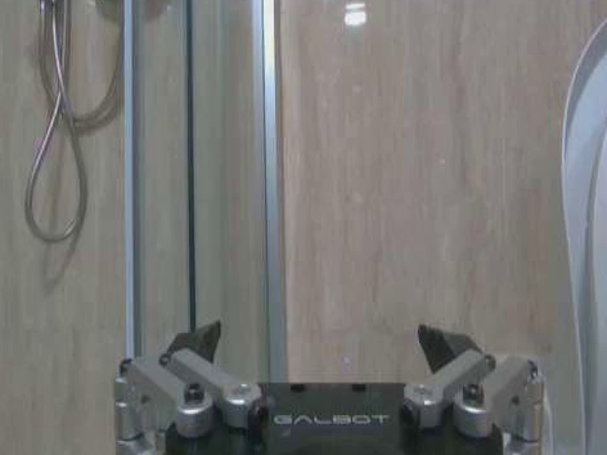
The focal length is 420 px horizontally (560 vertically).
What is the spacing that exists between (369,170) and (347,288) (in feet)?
0.529

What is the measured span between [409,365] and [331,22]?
0.481 m

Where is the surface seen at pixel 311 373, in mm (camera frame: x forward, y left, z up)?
(720, -14, -186)

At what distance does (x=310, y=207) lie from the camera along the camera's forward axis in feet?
2.452

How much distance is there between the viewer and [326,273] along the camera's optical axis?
0.734 meters

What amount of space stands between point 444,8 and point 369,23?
0.135m

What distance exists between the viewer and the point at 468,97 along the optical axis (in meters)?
0.721

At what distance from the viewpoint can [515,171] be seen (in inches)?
27.65

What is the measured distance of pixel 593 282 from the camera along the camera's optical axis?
0.382 metres

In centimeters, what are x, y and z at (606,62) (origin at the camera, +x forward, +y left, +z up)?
(48.4, -36.2, 14.8)

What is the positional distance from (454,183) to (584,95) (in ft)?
0.849

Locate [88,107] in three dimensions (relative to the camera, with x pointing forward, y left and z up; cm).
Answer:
(75.6, 39.6, 16.6)

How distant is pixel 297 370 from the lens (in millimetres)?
727

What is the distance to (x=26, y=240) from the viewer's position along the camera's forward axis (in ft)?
2.516

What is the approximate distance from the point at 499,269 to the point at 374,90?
315 millimetres

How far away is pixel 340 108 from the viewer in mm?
752

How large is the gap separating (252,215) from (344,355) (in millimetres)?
239

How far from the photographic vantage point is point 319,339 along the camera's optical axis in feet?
2.385
